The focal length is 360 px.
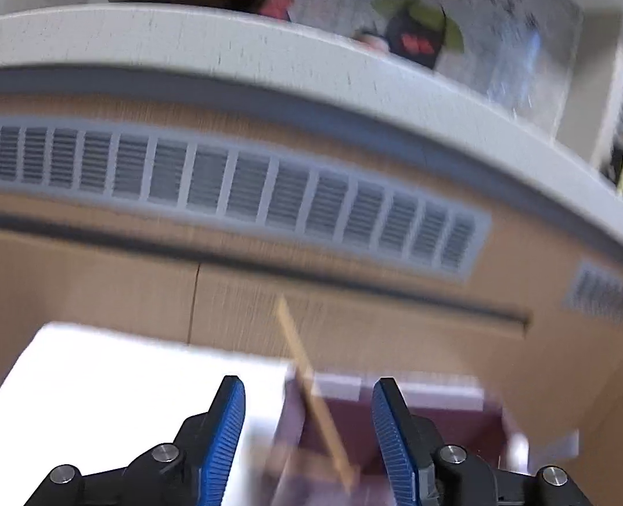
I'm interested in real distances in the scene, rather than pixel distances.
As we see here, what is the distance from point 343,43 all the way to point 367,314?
277 mm

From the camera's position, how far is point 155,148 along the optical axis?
28.9 centimetres

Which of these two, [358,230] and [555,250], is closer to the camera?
[358,230]

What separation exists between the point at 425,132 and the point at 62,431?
40.5 centimetres

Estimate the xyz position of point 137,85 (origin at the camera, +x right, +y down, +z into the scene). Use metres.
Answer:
(-0.151, -0.152, 0.265)

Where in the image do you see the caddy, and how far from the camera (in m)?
(468, 426), 0.256 m

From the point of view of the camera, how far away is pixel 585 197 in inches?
13.22

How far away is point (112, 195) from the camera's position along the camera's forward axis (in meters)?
0.298

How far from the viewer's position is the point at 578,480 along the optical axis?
21.23 inches

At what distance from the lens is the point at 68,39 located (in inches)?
8.37

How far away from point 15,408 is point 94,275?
0.164 meters

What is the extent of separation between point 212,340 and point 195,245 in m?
0.114

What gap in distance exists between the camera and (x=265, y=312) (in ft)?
1.221

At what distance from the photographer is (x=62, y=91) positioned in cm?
25.0

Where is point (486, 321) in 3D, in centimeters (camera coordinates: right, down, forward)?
(23.1, 8.6, 42.6)

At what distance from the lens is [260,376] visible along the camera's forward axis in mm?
364

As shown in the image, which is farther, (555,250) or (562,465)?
(562,465)

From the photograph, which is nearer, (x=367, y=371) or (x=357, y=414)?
(x=357, y=414)
